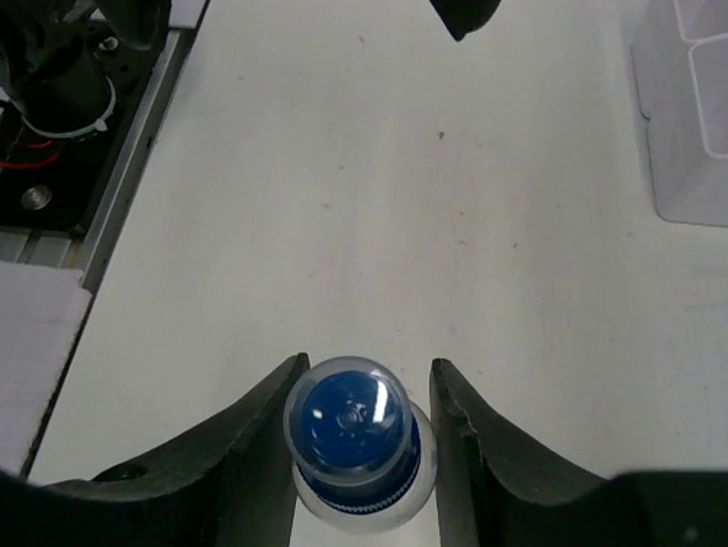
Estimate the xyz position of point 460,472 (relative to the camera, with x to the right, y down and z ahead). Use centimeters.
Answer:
(1.5, 3.0, 8.3)

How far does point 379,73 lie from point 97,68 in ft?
0.666

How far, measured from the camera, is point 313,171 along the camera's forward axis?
414mm

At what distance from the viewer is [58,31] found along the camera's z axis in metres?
0.347

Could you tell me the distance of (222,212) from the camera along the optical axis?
39.8cm

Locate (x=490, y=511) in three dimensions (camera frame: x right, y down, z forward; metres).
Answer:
(0.014, 0.027, 0.061)

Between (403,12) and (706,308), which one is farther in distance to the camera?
(403,12)

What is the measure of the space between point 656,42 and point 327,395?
0.439 metres

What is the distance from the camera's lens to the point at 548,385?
332mm

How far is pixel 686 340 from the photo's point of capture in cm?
34.4

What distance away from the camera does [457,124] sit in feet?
1.424

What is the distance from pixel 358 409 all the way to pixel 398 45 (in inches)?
17.07

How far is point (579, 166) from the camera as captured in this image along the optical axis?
412 millimetres

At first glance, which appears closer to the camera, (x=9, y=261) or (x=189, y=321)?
(x=189, y=321)

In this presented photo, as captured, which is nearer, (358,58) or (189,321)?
(189,321)

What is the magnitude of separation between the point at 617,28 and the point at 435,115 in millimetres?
190

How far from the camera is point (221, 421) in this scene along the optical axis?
0.098m
